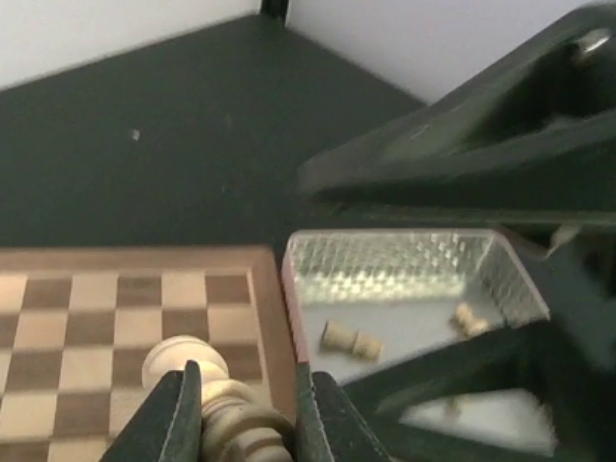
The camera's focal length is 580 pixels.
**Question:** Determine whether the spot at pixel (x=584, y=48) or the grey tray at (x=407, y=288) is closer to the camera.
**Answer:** The closer one is the spot at pixel (x=584, y=48).

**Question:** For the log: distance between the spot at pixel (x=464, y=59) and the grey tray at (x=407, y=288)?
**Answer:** 35.0 centimeters

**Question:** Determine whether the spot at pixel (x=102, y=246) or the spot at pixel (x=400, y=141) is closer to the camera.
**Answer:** The spot at pixel (x=400, y=141) is closer to the camera.

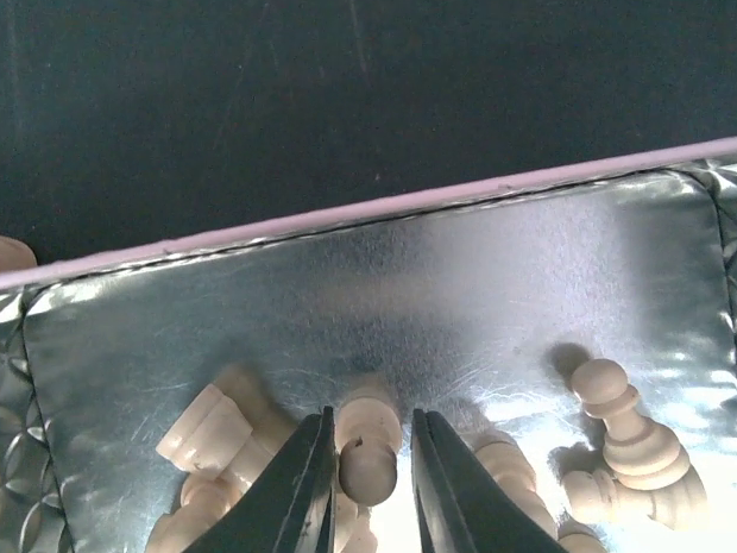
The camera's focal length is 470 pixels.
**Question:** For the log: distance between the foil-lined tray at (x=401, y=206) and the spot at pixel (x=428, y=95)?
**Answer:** 2.8 centimeters

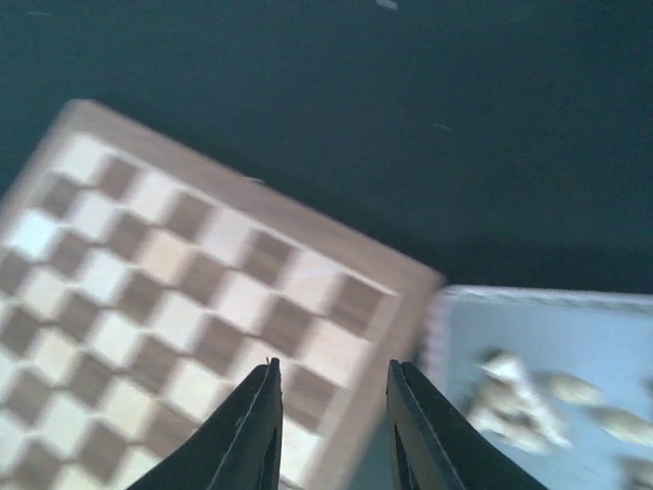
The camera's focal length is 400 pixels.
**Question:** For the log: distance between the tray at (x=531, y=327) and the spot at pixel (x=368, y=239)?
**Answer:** 11.2 centimeters

